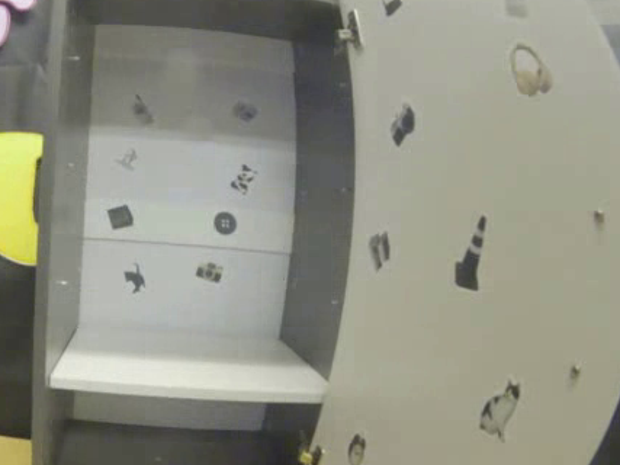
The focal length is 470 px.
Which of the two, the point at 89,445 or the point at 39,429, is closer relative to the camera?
the point at 39,429

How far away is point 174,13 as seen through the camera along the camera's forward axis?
0.716m

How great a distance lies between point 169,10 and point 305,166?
0.380 m

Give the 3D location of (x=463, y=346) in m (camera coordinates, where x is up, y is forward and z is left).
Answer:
(-0.098, 0.382, -0.143)

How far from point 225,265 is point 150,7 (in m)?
0.534

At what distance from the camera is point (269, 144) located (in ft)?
2.904

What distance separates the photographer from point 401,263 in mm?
501

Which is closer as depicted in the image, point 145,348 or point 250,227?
point 145,348

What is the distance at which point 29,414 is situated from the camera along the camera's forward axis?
817mm

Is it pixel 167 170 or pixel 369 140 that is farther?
pixel 167 170

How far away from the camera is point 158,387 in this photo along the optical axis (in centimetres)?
49.4

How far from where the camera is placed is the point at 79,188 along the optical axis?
631 mm

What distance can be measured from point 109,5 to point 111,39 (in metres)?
0.161

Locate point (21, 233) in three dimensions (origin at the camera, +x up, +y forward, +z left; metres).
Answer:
(0.011, 0.816, 0.586)

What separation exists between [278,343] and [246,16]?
646mm

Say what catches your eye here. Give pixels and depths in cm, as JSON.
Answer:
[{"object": "dark-grey cabinet", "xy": [183, 234], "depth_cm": 81.6}, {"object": "pale shelf", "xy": [183, 369], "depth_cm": 57.3}]

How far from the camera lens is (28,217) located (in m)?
0.826

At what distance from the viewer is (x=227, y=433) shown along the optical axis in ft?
2.525
